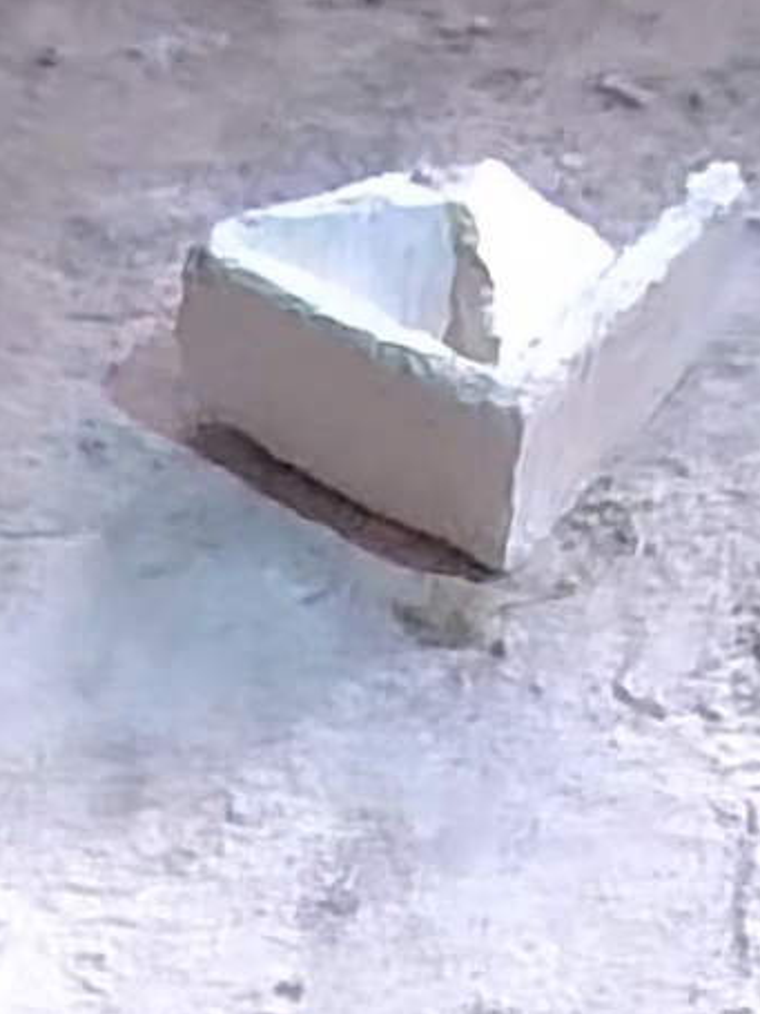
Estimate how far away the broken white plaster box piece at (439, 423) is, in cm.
72.9
